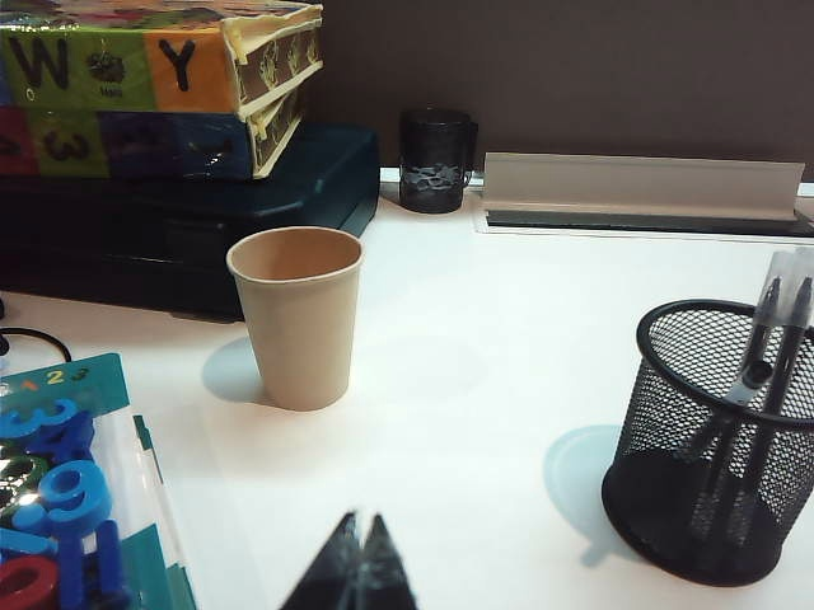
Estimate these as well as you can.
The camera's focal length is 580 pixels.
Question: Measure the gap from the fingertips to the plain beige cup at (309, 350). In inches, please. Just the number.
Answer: 9.2

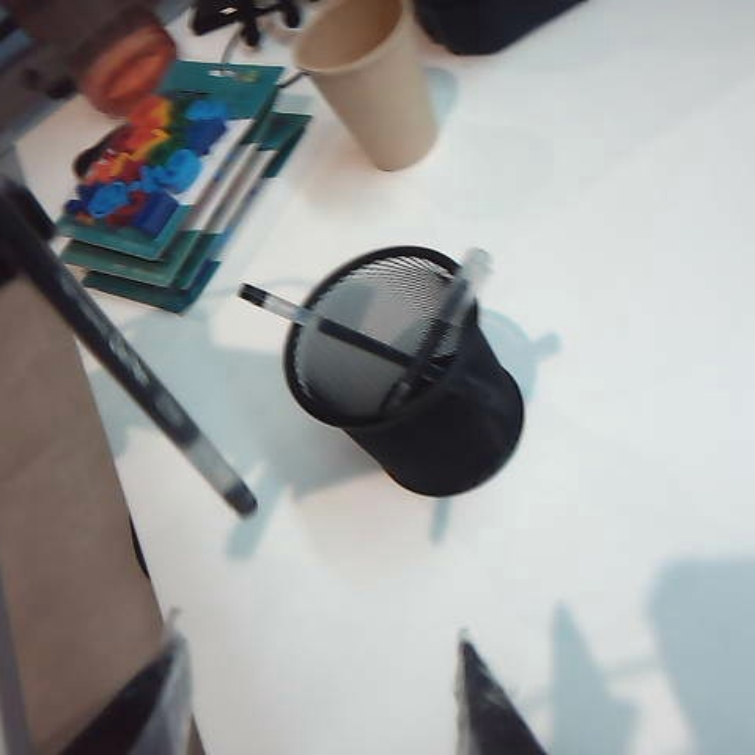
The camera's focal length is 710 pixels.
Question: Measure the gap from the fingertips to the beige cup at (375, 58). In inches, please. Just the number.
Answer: 15.1

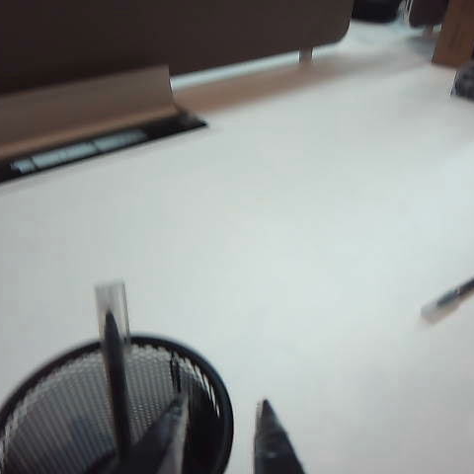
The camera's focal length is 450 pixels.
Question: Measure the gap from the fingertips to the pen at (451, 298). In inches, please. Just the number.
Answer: 12.4

